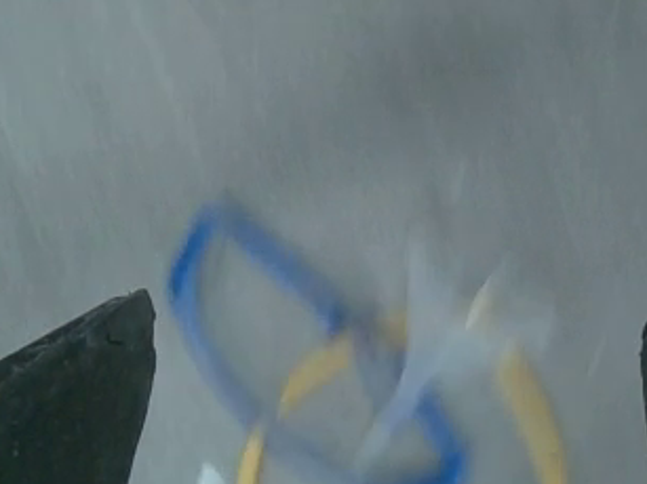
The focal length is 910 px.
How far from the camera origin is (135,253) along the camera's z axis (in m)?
0.366

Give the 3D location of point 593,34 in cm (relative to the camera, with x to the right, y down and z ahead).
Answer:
(10.5, -8.1, 34.5)

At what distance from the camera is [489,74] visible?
1.146 feet

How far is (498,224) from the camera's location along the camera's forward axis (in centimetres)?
36.0

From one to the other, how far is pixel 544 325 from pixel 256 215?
125 millimetres

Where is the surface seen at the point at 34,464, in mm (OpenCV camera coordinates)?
(-32, 25, 108)

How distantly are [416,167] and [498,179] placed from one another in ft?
0.109

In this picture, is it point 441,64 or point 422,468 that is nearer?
point 441,64

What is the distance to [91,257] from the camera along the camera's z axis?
36.6 centimetres

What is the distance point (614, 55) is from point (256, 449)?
0.215m

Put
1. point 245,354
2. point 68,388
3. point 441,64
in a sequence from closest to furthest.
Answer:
point 68,388 < point 441,64 < point 245,354

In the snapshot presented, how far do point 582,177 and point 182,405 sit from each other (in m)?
0.186

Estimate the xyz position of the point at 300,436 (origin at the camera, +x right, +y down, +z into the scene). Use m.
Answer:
(-0.008, 0.080, 0.379)

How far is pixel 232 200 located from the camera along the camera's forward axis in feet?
1.184

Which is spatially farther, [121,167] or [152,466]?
[152,466]

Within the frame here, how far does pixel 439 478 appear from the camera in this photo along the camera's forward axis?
382 mm

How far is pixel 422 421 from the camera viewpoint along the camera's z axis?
377 millimetres

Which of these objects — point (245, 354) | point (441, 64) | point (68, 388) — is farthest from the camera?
point (245, 354)

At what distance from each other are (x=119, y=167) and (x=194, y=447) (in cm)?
11.8

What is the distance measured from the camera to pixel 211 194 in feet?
1.183

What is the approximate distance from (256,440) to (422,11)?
0.185 m

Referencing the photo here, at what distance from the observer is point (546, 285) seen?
36.5 centimetres

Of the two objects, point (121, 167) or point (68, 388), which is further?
point (121, 167)
